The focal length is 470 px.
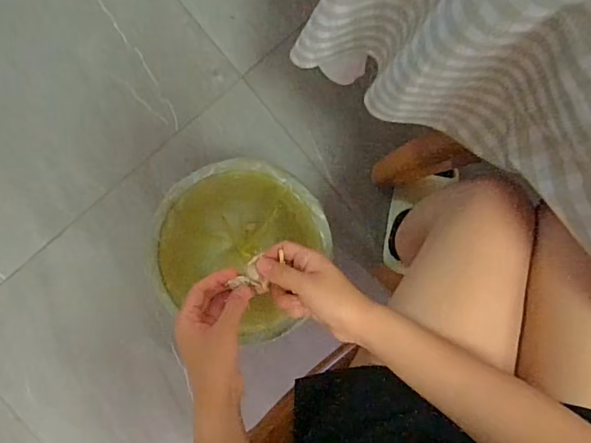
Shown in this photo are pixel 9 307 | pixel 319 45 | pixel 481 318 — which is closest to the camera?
pixel 481 318

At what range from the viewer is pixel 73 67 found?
3.092 ft

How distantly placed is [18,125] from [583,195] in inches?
38.91

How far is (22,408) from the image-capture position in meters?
0.898

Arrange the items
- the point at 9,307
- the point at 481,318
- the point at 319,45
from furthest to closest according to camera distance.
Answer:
the point at 9,307 > the point at 319,45 > the point at 481,318

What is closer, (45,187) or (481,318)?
(481,318)

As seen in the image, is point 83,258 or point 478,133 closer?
point 478,133

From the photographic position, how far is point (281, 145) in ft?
3.214

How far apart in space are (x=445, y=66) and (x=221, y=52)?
66.5cm

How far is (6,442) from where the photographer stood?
904 mm

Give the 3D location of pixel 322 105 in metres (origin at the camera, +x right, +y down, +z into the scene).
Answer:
(0.048, -0.227, 0.959)

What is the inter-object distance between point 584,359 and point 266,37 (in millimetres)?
781

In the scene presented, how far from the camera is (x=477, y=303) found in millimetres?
454

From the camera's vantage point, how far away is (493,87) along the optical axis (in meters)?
0.406

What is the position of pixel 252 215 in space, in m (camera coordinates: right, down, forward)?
(-0.087, -0.009, 0.888)

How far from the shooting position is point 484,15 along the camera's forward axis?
1.027 ft

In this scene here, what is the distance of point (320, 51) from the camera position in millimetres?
529

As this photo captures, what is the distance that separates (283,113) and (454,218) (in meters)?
0.564

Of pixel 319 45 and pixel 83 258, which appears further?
pixel 83 258

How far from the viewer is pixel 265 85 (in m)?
0.962

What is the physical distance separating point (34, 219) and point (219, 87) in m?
0.467

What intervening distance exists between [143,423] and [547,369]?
769 mm

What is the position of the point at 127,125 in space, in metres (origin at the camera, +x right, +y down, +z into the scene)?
(-0.345, -0.193, 0.930)
